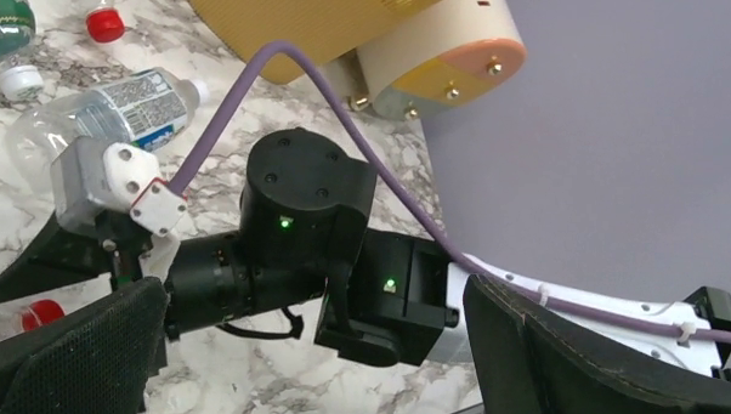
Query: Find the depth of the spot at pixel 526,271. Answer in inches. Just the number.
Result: 36.1
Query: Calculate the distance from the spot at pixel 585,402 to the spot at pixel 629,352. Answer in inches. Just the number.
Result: 0.6
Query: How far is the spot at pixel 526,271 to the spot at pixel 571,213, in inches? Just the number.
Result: 4.8
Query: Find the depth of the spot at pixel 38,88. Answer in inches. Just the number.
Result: 15.9
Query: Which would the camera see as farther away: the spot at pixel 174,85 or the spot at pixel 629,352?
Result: spot at pixel 174,85
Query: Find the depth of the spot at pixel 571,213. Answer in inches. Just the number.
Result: 34.9
